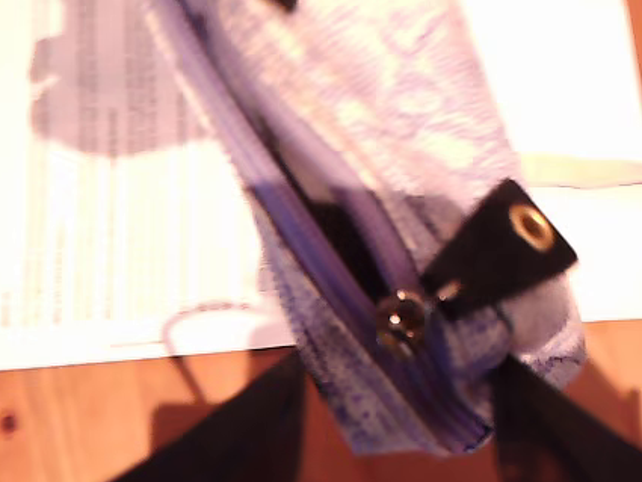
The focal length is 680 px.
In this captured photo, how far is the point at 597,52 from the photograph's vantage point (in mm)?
304

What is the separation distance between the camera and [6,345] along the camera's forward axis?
0.972 ft

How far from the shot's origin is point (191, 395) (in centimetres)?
28.7

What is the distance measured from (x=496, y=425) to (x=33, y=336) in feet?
0.760

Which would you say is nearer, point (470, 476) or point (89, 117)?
point (470, 476)

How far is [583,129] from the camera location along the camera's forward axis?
0.296 m

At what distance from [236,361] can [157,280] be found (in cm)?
4.8

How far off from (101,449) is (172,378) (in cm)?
3.8

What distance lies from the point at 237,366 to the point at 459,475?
10.0 centimetres

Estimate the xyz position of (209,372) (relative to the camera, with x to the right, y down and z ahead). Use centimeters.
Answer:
(-4.6, 5.4, 28.8)

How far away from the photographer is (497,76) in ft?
1.001

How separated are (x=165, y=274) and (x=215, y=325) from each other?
31mm

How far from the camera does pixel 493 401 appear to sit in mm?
121

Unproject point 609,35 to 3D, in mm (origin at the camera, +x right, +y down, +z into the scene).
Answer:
(133, -95, 305)

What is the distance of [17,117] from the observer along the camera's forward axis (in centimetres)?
31.9

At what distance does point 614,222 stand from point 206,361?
183mm

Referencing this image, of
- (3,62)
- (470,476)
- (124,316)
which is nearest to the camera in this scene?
(470,476)

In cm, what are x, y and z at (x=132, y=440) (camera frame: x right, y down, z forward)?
(-7.5, 8.0, 28.5)

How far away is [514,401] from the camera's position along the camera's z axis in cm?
10.8

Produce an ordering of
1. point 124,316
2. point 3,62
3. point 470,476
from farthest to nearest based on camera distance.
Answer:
point 3,62 → point 124,316 → point 470,476

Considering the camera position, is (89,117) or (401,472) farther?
(89,117)

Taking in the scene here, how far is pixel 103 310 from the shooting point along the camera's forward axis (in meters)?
0.297
